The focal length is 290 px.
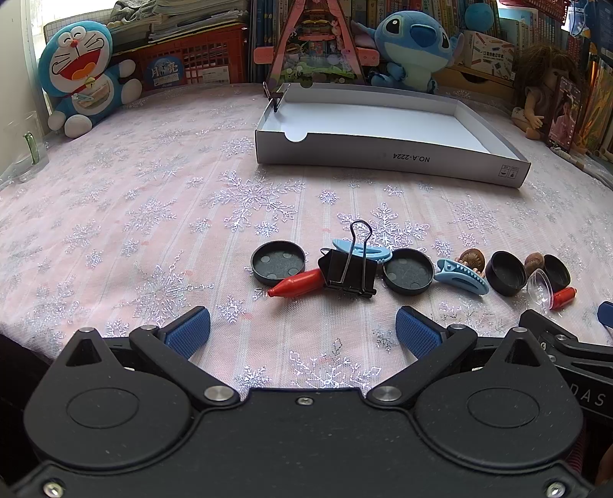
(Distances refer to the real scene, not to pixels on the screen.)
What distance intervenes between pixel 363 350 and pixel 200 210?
161 millimetres

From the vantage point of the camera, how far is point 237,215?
21.4 cm

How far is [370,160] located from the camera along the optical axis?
0.842 ft

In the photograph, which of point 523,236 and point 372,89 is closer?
point 523,236

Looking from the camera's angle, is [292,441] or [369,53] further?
[369,53]

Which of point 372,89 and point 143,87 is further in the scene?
point 143,87

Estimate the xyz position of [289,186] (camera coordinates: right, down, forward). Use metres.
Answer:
(-0.013, -0.047, 0.243)

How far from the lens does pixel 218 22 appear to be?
0.412 m

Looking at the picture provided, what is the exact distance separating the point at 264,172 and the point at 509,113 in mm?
605

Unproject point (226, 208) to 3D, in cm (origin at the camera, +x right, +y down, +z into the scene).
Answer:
(-6.2, -2.6, 22.0)

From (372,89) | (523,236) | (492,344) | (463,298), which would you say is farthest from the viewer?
(372,89)

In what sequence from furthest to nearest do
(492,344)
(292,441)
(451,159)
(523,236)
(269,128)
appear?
(269,128) > (451,159) > (523,236) > (492,344) > (292,441)

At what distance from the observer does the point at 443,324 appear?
0.478 ft

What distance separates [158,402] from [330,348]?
10.1cm

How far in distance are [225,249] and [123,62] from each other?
0.566m

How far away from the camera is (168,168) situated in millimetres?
269

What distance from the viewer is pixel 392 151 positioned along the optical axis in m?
0.247

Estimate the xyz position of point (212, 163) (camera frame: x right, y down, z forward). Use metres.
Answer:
(-0.093, -0.079, 0.273)

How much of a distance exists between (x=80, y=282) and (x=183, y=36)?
52.6 centimetres

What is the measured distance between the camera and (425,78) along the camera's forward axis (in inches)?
16.57

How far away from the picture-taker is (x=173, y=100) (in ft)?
1.520

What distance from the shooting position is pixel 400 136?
0.329 meters

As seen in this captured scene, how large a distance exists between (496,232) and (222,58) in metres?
0.572
